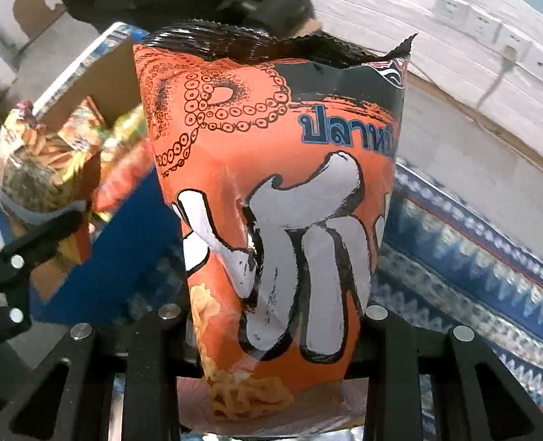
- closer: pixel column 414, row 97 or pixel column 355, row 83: pixel column 355, row 83
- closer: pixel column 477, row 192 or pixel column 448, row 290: pixel column 448, row 290
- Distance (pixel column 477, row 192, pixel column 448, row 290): 539mm
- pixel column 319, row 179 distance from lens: 67mm
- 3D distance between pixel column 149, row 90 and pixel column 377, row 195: 68mm
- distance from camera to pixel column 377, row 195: 71mm
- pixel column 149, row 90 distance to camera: 73mm
